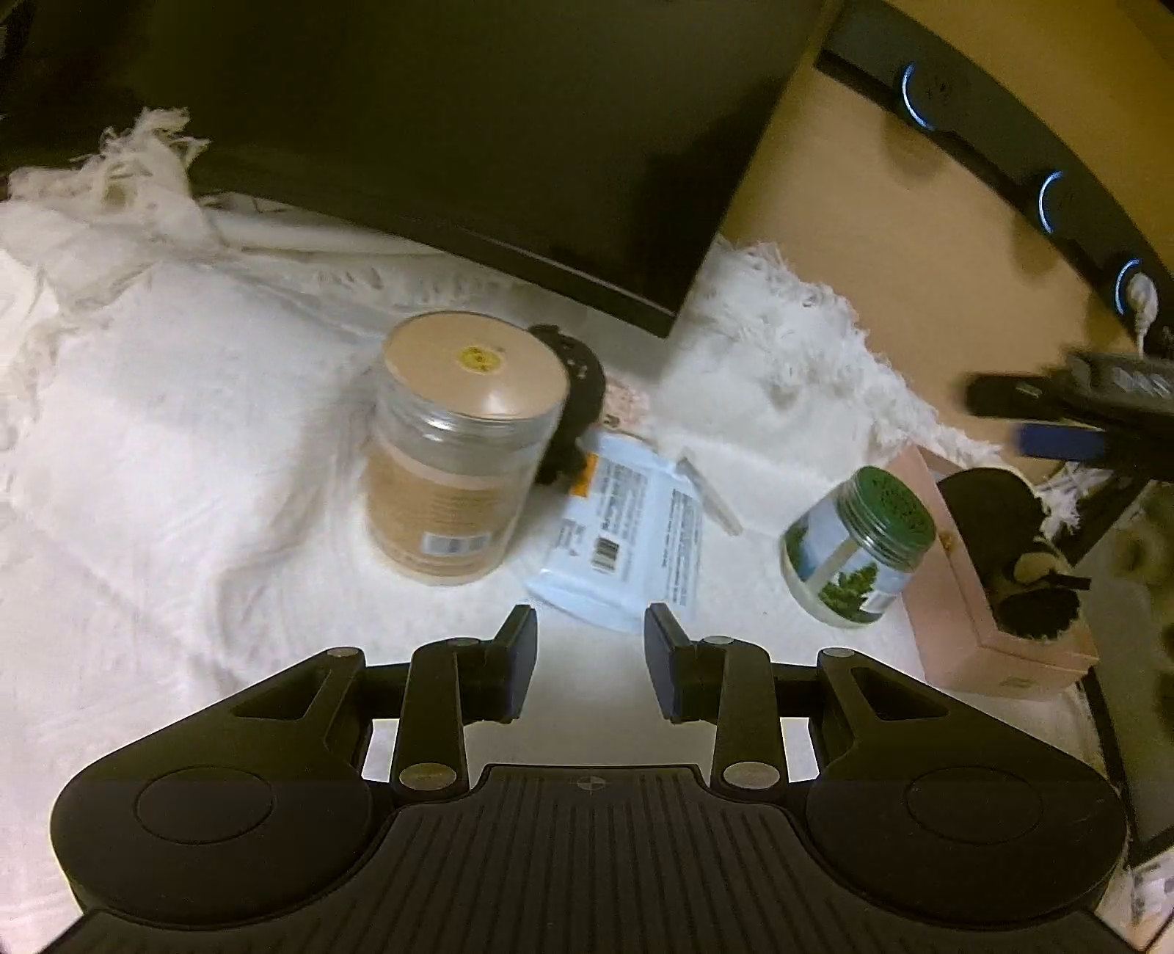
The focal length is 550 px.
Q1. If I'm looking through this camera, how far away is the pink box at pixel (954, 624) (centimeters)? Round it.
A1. 31 centimeters

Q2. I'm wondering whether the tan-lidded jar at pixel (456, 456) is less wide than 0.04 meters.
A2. No

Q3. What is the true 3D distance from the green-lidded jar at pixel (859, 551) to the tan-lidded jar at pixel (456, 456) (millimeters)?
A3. 225 millimeters

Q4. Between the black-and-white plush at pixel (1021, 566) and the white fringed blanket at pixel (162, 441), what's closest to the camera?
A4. The white fringed blanket

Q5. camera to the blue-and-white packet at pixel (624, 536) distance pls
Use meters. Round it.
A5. 0.30 meters

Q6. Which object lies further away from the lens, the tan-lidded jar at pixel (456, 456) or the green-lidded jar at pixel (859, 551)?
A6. The green-lidded jar

